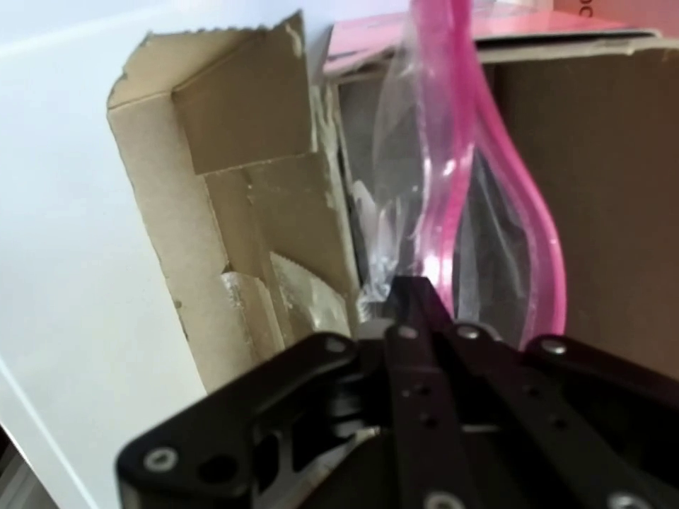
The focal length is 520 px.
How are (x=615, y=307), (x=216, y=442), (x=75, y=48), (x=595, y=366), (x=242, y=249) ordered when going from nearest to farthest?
(x=216, y=442) < (x=595, y=366) < (x=615, y=307) < (x=242, y=249) < (x=75, y=48)

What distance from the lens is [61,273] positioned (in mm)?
403

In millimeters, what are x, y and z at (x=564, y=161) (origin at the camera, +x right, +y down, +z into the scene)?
(84, -35, 201)

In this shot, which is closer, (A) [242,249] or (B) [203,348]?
(A) [242,249]

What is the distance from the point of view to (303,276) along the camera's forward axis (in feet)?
0.60

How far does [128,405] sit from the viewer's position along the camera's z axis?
47.0cm

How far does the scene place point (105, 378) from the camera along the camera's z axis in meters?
0.46

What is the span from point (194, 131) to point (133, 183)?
3.3cm

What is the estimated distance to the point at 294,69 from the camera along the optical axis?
0.14m

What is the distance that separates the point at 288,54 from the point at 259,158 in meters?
0.04

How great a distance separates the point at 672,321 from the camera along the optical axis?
7.00 inches

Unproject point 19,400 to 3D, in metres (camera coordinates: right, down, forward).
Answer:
(-0.296, 0.135, 0.463)

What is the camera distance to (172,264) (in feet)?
0.75

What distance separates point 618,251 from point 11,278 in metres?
0.42

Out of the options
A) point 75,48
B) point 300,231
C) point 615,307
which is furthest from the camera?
point 75,48

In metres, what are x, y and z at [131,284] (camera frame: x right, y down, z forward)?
(-0.168, 0.024, 0.410)

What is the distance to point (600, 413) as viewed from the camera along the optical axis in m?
0.11

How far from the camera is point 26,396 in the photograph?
0.46 metres

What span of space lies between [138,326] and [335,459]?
355mm

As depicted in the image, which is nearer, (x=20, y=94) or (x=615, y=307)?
(x=615, y=307)

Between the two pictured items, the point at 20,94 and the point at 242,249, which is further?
the point at 20,94

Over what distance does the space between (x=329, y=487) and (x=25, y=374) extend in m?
0.47

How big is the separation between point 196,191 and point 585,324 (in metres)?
0.17
